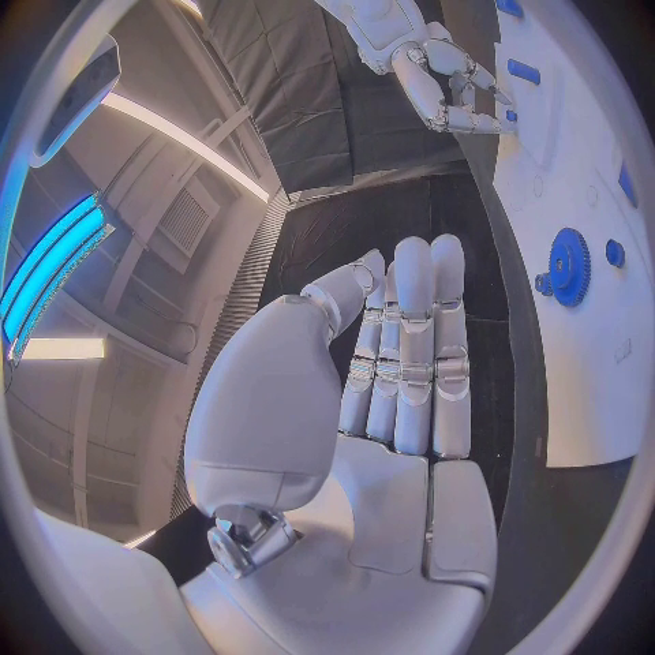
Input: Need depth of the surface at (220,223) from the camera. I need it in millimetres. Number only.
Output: 1509
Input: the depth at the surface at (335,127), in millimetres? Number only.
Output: 798
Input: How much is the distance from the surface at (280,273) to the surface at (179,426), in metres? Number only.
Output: 1.104
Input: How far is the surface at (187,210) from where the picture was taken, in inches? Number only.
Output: 47.2
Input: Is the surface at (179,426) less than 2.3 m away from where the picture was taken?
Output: yes
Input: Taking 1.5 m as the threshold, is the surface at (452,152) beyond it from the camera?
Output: no
